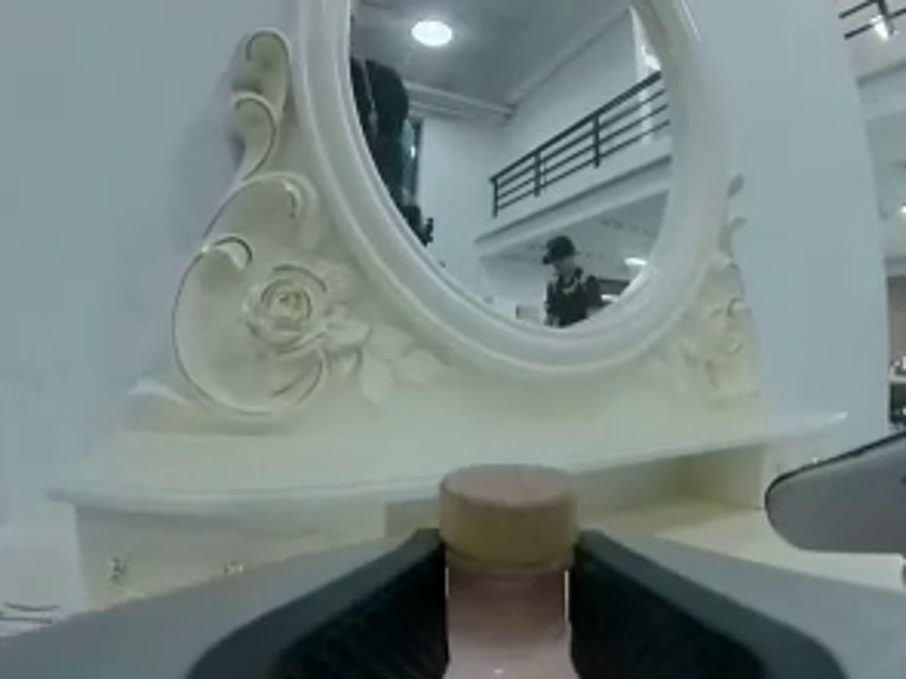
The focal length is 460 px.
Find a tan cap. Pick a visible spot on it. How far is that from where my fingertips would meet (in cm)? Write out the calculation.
Where the fingertips would meet: at (538, 521), depth: about 11.0 cm
Tan cap: at (511, 511), depth: about 9.8 cm
Forward = object depth - fingertip depth = 9.8 - 11.0 = -1.2 cm
Right of the fingertips: about -0.7 cm
Down from the fingertips: about -0.8 cm
Straight-line distance = sqrt(forward^2 + right^2 + down^2) = sqrt((-1.2)^2 + (-0.7)^2 + (-0.8)^2) = 1.6 cm
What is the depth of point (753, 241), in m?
0.649
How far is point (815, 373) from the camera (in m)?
0.731
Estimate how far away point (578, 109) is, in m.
0.545
